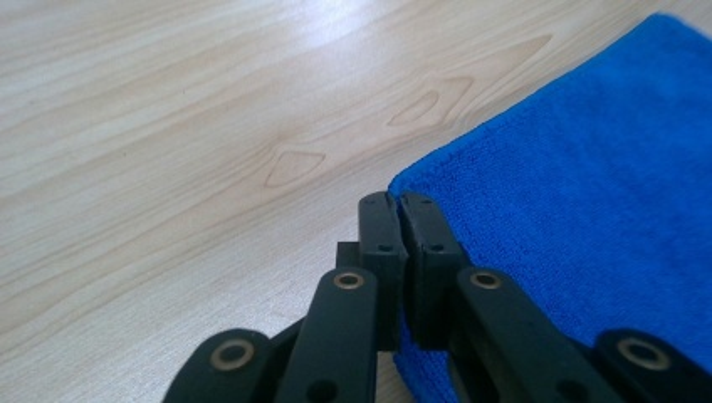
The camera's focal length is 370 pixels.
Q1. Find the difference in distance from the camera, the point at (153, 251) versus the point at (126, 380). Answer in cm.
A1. 2.1 centimeters

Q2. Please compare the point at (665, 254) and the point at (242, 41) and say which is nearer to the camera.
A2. the point at (665, 254)

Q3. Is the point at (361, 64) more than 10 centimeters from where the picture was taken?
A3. yes

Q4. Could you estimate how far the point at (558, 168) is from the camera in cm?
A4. 17.8 centimeters

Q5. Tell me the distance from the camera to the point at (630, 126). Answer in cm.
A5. 19.5 centimeters

